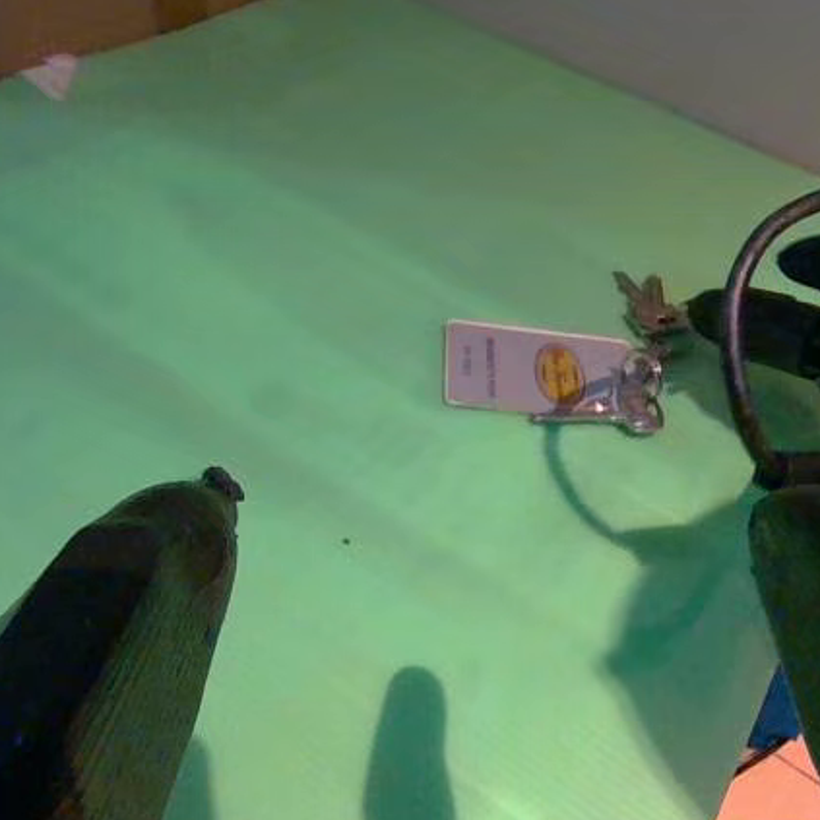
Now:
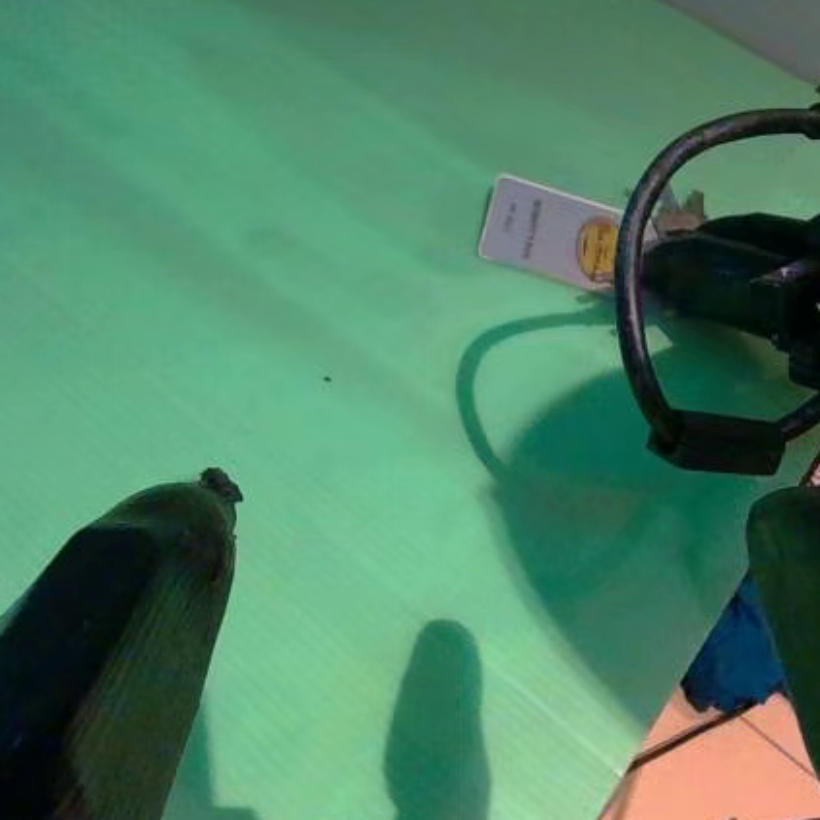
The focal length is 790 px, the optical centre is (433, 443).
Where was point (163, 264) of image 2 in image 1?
[171, 435]
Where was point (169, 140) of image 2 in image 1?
[163, 299]
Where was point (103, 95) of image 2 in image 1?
[95, 259]
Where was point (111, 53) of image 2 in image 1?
[98, 212]
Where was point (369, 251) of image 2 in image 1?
[369, 393]
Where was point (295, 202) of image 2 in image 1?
[292, 350]
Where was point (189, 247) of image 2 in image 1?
[194, 413]
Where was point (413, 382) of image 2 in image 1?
[427, 531]
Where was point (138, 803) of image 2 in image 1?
on the gripper
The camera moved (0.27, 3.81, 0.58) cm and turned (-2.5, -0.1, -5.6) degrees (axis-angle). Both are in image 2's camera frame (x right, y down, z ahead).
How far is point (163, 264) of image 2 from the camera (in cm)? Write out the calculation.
Same point in image 1: (171, 435)
Lens distortion: small
Without the rotation = (171, 435) rotated by (2.5, 0.1, 5.6) degrees = (176, 375)
Shift in y = 375 - 264 = 111 px
Pixels from centre = 375 - 443 = -68 px
Depth = (focal length * move down - pixels from centre * move ahead) / shift = (790 * 3.81 - (-68) * 0.58) / 111 = (3009.9 - (-39.44)) / 111 = 3049.34 / 111 = 27.5 cm
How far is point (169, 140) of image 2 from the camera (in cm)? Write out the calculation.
Same point in image 1: (163, 299)
Lens distortion: small
Without the rotation = (163, 299) rotated by (2.5, 0.1, 5.6) degrees = (179, 237)
Shift in y = 237 - 140 = 97 px
Pixels from centre = 237 - 443 = -206 px
Depth = (focal length * move down - pixels from centre * move ahead) / shift = (790 * 3.81 - (-206) * 0.58) / 97 = (3009.9 - (-119.48)) / 97 = 3129.38 / 97 = 32.3 cm
